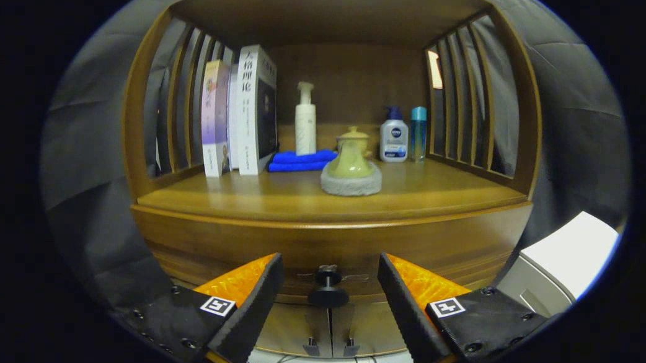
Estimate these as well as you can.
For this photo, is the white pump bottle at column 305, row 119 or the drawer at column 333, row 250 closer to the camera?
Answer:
The drawer
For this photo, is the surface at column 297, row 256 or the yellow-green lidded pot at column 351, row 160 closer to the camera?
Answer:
The surface at column 297, row 256
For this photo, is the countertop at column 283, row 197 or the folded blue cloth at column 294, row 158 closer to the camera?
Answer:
The countertop
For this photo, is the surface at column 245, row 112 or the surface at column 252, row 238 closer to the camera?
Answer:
The surface at column 252, row 238
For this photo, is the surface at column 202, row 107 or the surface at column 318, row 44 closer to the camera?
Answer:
The surface at column 202, row 107
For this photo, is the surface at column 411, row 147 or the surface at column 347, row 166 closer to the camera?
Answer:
The surface at column 347, row 166
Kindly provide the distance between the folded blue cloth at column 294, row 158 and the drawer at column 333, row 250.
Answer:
Approx. 21.9 centimeters
